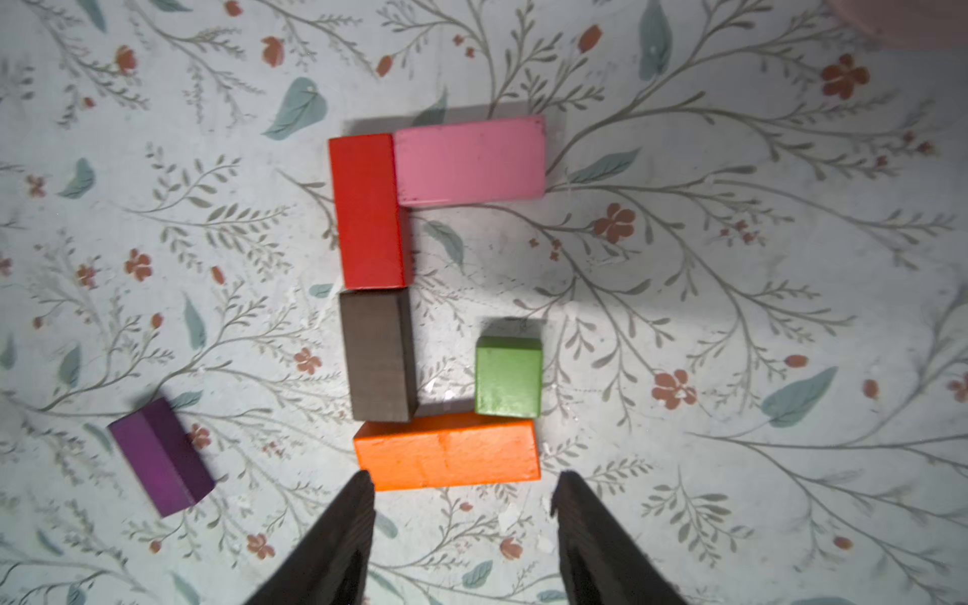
Along the camera's viewing axis, the purple block is 0.190 m out.
Along its longest axis, the purple block measures 0.059 m.
